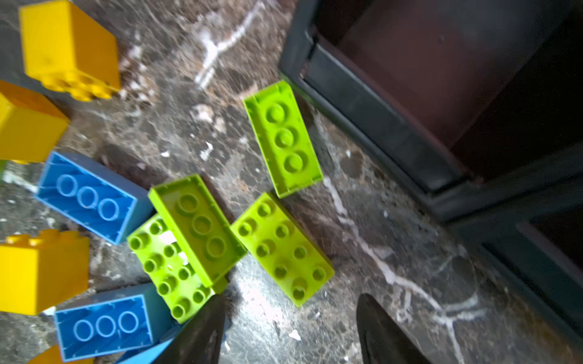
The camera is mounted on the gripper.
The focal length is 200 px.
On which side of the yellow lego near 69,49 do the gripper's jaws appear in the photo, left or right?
right
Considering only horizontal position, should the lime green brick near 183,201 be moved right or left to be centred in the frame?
right
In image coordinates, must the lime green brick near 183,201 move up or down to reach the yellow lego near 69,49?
up
